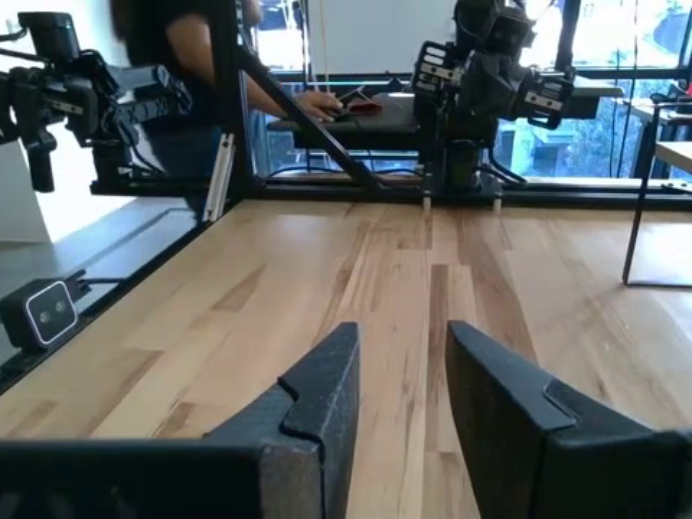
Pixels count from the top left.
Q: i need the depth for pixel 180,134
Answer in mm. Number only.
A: 955
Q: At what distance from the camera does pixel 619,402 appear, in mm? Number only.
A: 325
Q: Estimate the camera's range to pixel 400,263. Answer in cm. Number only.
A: 54.9
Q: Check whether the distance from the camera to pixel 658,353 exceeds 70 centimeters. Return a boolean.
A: False
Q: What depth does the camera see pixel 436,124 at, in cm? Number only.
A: 71.3
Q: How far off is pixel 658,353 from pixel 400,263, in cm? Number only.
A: 27.1
